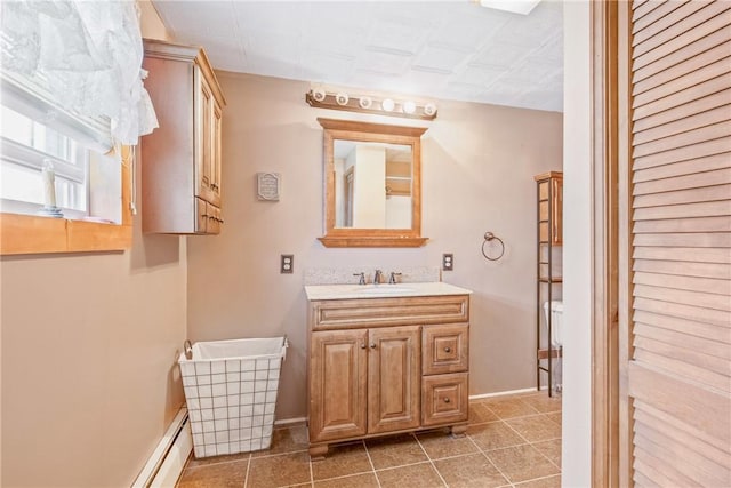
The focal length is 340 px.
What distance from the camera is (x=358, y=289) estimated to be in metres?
2.24

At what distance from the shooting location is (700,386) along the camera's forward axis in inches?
26.7

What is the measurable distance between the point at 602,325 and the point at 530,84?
205 cm

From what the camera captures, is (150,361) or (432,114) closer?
(150,361)

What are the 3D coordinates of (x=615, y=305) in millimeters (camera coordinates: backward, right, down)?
(-831, 609, 150)

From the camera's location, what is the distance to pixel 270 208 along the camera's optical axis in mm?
2264

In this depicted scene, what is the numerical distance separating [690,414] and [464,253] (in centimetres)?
192

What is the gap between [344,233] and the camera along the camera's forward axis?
2342 millimetres

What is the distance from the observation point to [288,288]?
2.29 metres

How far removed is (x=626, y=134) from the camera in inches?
32.0

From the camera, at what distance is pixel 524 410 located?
241cm

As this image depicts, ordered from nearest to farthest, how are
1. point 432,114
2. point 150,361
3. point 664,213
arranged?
point 664,213 < point 150,361 < point 432,114

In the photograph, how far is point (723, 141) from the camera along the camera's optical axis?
0.64 meters

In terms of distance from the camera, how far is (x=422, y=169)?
2.50 m

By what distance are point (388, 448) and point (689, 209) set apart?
186 centimetres

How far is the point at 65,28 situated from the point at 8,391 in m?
0.86

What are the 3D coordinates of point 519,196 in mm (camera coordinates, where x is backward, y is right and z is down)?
(-2713, 1224, -382)

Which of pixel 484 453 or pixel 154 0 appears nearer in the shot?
pixel 154 0

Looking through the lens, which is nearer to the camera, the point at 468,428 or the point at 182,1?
the point at 182,1

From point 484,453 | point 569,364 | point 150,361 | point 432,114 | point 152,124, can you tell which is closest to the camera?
point 569,364

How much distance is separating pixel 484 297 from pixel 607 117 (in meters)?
1.96

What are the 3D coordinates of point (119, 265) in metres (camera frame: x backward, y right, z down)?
(-1.30, -0.94, 0.08)

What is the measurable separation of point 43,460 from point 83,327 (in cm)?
35
